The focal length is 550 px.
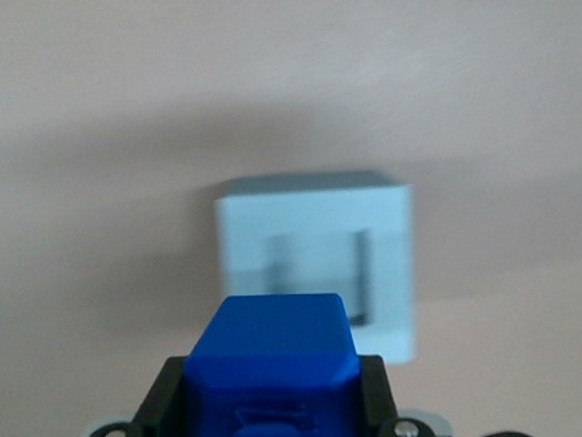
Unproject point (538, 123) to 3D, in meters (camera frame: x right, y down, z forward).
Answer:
(0.159, -0.061, 0.338)

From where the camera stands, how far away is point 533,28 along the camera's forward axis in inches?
12.87

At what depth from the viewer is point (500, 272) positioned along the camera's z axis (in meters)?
0.36

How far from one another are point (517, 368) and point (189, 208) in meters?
0.24

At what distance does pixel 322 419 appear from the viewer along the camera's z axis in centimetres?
14.4

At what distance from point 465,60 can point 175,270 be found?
22.5 cm

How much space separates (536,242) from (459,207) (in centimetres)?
5.8

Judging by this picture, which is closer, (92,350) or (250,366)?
(250,366)

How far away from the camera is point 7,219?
0.34 meters

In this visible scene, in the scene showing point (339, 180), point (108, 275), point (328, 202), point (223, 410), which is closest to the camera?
point (223, 410)

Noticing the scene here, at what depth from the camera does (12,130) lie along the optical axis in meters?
0.33

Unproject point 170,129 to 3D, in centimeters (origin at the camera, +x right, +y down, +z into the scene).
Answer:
(-7.4, -5.5, 33.3)

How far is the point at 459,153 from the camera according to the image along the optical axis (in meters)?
0.34

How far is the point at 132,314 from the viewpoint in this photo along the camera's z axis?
0.35m

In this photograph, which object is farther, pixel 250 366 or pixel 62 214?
pixel 62 214

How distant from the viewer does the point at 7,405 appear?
36.4cm

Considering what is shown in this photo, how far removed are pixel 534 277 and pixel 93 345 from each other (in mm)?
291

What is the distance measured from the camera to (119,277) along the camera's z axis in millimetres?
350

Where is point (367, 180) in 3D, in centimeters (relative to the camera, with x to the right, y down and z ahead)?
(4.2, -2.1, 29.4)

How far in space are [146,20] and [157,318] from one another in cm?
18.5

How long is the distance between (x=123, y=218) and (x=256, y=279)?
0.12m

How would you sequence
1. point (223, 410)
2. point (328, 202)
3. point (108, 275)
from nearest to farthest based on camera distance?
point (223, 410)
point (328, 202)
point (108, 275)

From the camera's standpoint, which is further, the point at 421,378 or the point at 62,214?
the point at 421,378
